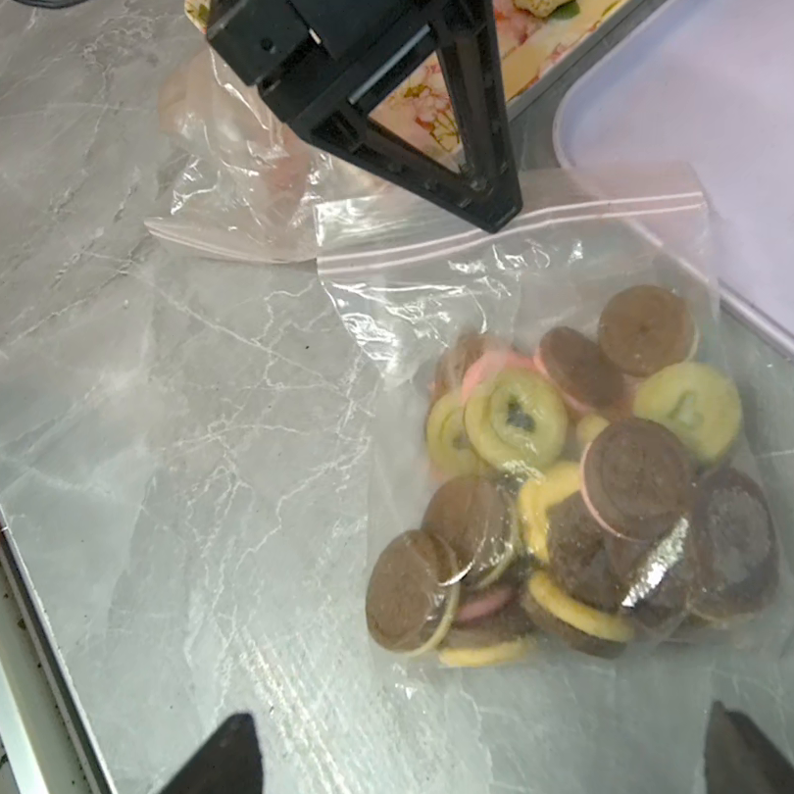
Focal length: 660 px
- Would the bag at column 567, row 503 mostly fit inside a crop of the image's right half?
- Yes.
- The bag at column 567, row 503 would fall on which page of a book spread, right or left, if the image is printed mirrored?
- Left.
